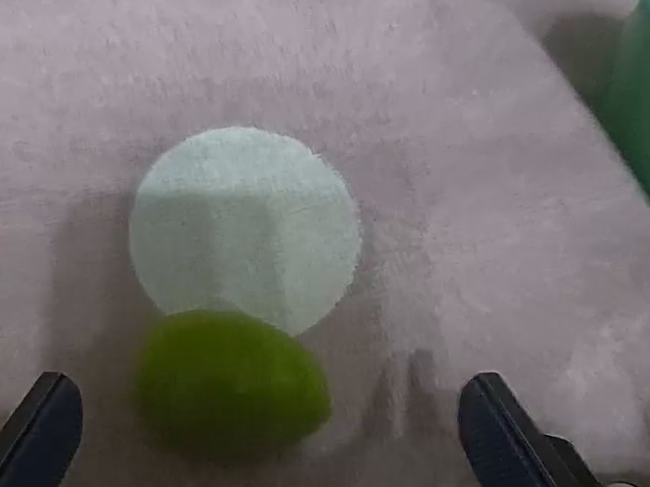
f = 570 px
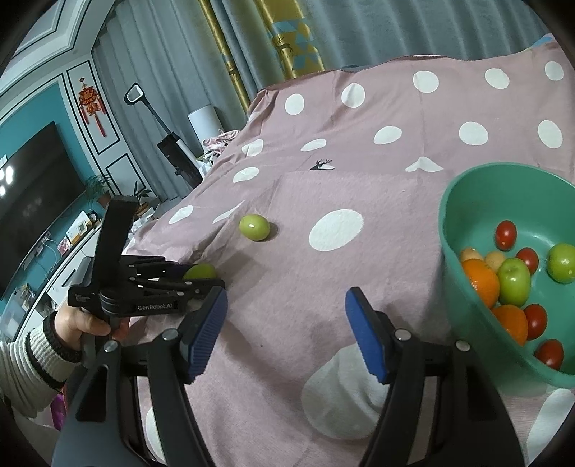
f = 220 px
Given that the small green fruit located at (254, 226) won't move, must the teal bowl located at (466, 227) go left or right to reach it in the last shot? left
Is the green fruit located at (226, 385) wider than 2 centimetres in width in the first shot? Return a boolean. true
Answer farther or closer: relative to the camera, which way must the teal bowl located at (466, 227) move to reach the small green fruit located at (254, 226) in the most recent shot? farther
